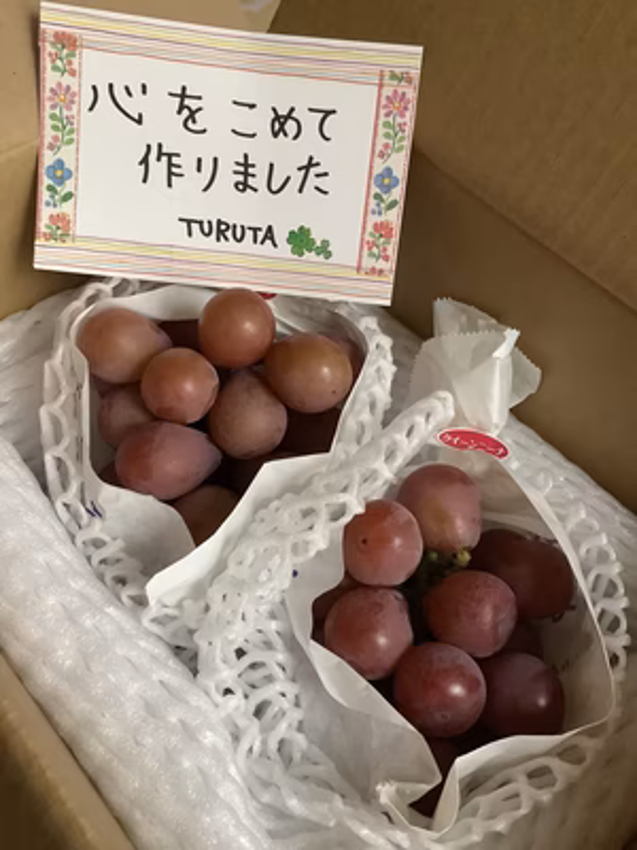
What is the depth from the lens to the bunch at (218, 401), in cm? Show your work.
Opposite edges: (81, 353), (359, 353)
Physical size across the line of sight ≈ 12.0 cm
Size in the image = 359 − 81 = 278 px
Focal length ≈ 760 px
Distance from the camera = focal length × physical size / size in the image = 760 × 12.0 / 278 = 32.8 cm
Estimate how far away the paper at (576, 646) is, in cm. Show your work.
Opposite edges: (438, 300), (526, 816)
Physical size across the line of sight ≈ 20.2 cm
Size in the image = √((526 − 438)² + (816 − 300)²) = 523 px
Distance from the camera = focal length × physical size / size in the image = 760 × 20.2 / 523 = 29.4 cm
